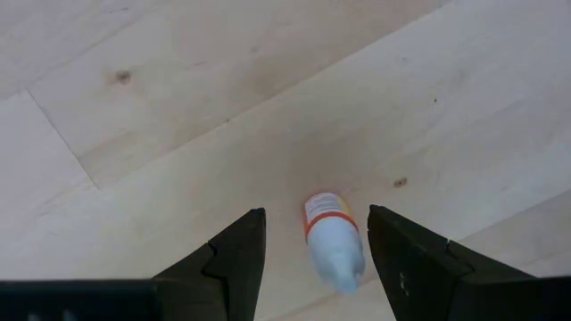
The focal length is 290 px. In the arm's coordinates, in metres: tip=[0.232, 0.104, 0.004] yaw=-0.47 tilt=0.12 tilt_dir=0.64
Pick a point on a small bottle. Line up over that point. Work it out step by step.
Small bottle: pixel (332, 231)
Where the gripper would land: (314, 213)
Error right in the picture: about 0.003 m
Error up in the picture: about 0.001 m
Picture right, in the arm's axes = (cos(yaw), sin(yaw)) = (cos(-0.47), sin(-0.47)) = (0.892, -0.453)
Picture up, in the arm's axes = (-sin(yaw), cos(yaw)) = (0.453, 0.892)
Move = error right * picture right + error up * picture up = 0.003 * (0.892, -0.453) + 0.001 * (0.453, 0.892) = (0.003, 0.000) m
Goal = tip + move = (0.232, 0.104) + (0.003, 0.000) = (0.235, 0.104) m
Distance to move = sqrt(0.003^2 + 0.000^2) = 0.003 m
Already lined up (within 0.02 m)? 0.003 < 0.02, so yes
